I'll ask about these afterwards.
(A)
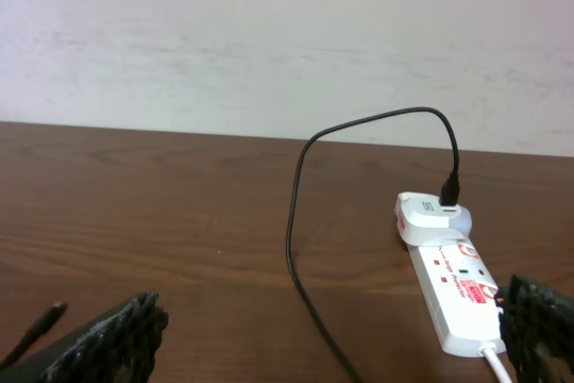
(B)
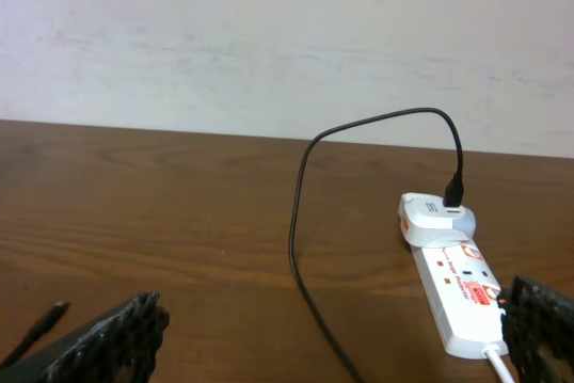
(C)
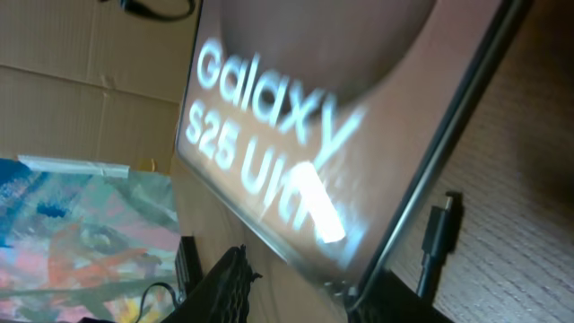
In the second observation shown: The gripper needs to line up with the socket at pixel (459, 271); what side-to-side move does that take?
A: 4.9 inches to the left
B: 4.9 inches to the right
B: 4.9 inches to the right

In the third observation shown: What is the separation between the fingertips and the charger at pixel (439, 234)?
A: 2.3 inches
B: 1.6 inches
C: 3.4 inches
C: 3.4 inches

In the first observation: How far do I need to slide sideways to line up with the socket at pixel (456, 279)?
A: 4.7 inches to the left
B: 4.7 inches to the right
B: 4.7 inches to the right

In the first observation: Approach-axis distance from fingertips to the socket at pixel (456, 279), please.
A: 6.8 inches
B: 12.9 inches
A: 6.8 inches

